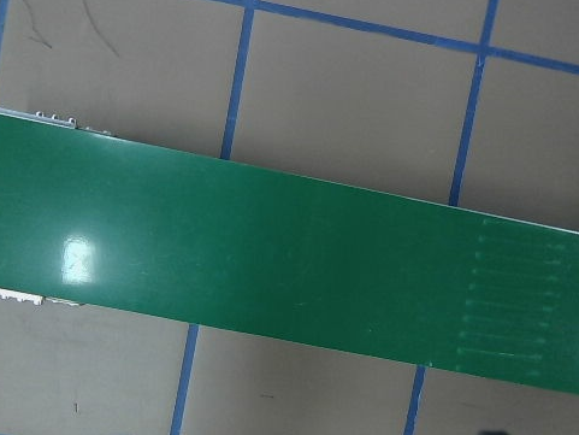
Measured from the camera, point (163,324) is 56 centimetres away.
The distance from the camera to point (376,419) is 58 centimetres.
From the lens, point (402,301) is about 51 centimetres away.
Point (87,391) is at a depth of 55 centimetres.
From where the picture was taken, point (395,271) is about 51 centimetres away.
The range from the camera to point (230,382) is 56 centimetres.
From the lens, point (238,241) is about 50 centimetres away.
